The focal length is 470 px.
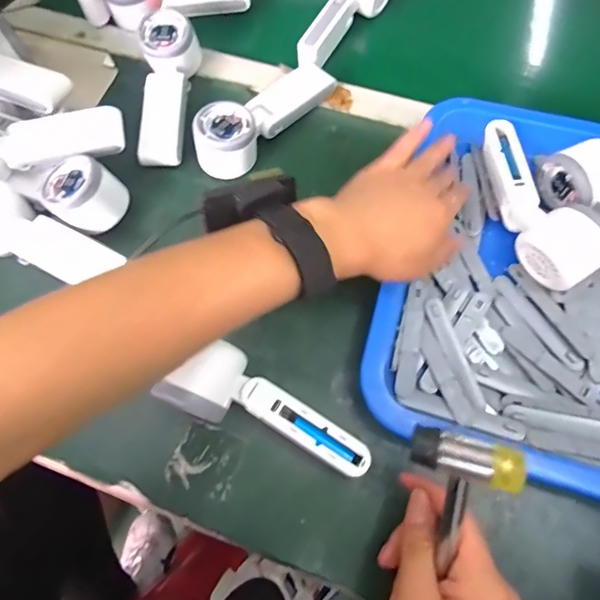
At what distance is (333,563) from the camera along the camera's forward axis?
35.6 cm

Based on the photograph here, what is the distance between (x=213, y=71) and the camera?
515mm

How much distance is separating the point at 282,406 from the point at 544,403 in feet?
0.666

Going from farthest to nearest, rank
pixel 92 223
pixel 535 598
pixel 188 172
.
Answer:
pixel 188 172
pixel 92 223
pixel 535 598

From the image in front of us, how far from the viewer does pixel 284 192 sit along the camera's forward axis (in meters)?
0.309

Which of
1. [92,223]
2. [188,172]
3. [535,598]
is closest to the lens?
[535,598]

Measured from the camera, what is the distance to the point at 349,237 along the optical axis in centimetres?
29.8

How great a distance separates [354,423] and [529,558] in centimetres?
15.0

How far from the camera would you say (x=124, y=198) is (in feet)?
1.418

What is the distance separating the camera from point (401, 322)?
0.394m

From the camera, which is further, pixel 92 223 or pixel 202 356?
pixel 92 223

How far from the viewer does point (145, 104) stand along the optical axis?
1.537ft

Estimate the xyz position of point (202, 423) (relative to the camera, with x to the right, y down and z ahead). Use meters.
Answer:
(-0.079, 0.097, 0.393)

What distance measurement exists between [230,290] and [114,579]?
68.2 cm

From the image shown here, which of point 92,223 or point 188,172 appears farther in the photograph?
point 188,172

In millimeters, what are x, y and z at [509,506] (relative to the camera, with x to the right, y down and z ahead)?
(154, 149, 364)

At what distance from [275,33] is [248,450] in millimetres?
520

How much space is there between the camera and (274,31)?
0.589 m

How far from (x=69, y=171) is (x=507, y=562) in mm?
475

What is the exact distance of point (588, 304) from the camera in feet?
1.309

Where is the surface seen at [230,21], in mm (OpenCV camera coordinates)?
(-90, -363, 564)

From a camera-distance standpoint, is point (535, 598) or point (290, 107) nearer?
point (535, 598)

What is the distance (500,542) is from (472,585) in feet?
0.281
